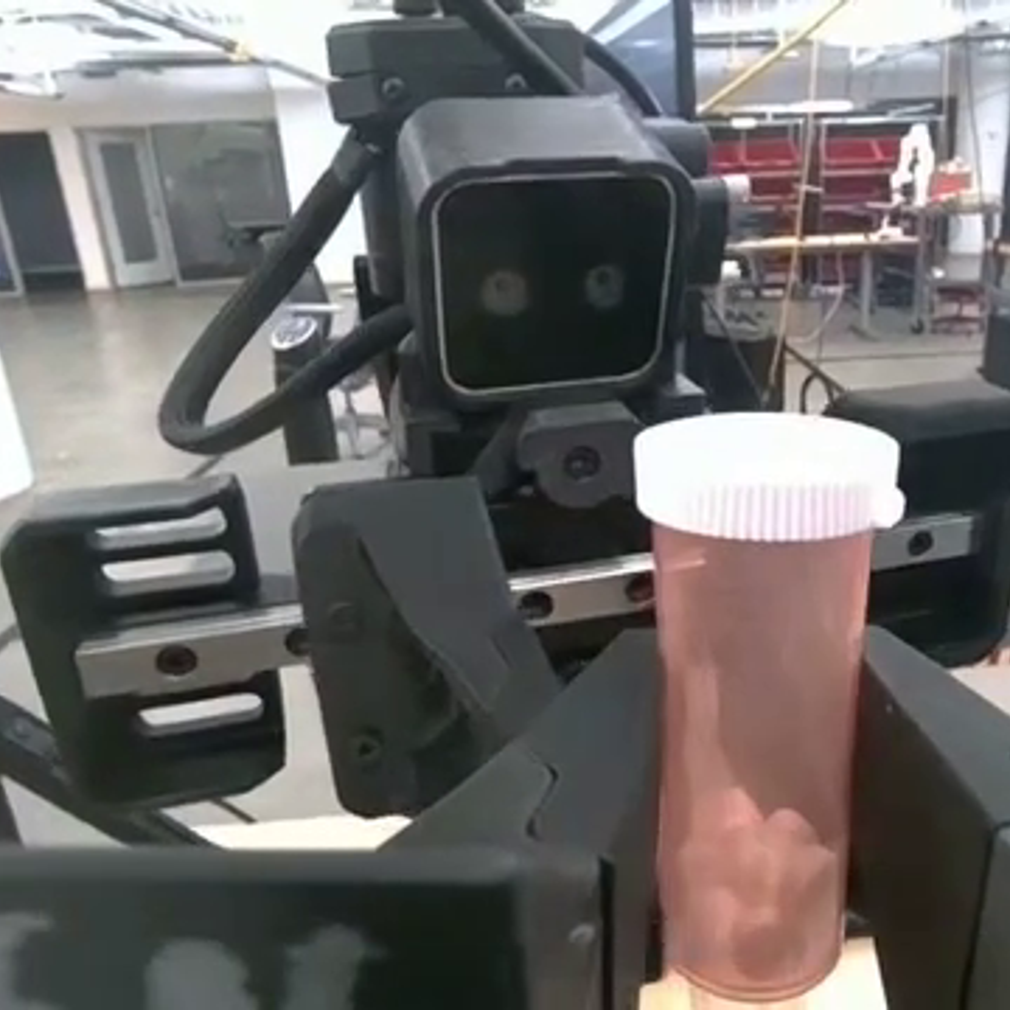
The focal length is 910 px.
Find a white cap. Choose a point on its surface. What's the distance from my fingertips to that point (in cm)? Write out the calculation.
Where the fingertips would meet: at (722, 668), depth: about 10.9 cm
White cap: at (775, 478), depth: about 8.7 cm
Forward = object depth - fingertip depth = 8.7 - 10.9 = -2.2 cm
Right of the fingertips: about 0.3 cm
Down from the fingertips: about -2.2 cm
Distance = sqrt(forward^2 + right^2 + down^2) = sqrt((-2.2)^2 + 0.3^2 + (-2.2)^2) = 3.1 cm
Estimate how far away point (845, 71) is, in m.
5.316
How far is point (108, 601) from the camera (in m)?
0.150
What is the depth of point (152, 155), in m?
5.099
